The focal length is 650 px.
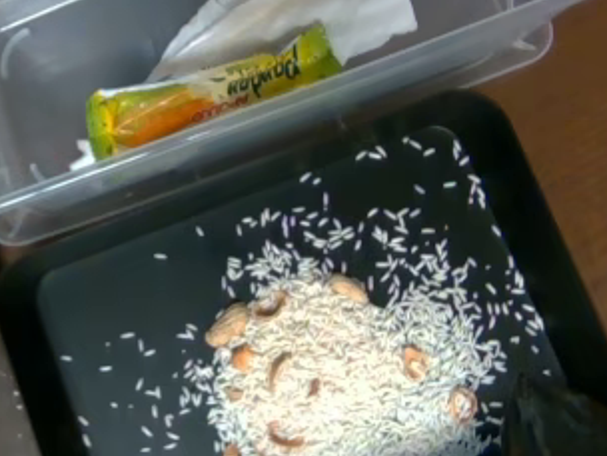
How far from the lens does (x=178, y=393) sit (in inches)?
13.46

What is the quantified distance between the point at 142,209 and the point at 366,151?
0.12m

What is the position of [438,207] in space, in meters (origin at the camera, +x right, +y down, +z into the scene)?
(0.069, -0.012, 0.364)

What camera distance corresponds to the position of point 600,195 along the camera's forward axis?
0.38 metres

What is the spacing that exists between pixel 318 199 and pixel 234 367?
0.328ft

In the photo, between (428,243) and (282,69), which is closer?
(282,69)

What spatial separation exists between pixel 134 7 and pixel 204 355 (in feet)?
0.65

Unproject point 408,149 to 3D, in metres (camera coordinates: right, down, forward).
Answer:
(0.054, -0.043, 0.364)

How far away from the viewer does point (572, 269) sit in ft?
1.17

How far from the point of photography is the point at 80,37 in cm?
35.1

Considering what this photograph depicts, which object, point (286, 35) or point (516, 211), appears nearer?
point (286, 35)

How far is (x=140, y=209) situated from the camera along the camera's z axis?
1.136 feet

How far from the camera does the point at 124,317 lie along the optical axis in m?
0.34

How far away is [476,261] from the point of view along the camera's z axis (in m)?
0.36

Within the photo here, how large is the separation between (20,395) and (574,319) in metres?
0.29

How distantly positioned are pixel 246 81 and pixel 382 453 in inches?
7.95

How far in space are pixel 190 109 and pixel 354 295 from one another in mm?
130

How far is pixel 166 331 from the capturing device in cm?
34.5

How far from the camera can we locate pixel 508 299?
1.193 ft

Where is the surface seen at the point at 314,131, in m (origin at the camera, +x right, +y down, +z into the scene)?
(0.005, -0.053, 0.359)
